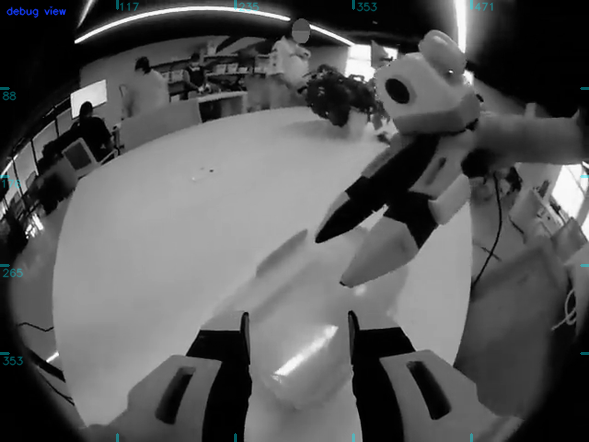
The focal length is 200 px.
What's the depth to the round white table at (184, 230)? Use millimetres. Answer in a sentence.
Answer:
It's about 283 millimetres away.
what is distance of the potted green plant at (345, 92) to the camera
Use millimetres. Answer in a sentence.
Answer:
The depth is 579 millimetres.
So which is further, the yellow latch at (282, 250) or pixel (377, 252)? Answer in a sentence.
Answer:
The yellow latch at (282, 250) is deeper.
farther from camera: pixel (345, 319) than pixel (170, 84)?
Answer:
no
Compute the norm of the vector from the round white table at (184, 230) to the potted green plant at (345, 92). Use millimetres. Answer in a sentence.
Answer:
The distance is about 665 millimetres.
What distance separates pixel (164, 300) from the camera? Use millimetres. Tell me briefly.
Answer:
Somewhere near 189 millimetres.
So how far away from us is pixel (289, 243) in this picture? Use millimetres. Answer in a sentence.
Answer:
The depth is 281 millimetres.
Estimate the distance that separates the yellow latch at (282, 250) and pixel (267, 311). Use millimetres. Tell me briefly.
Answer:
Estimated: 92 millimetres.
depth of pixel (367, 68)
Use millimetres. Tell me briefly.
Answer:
3884 millimetres from the camera.
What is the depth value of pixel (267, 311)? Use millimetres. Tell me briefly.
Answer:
About 202 millimetres.
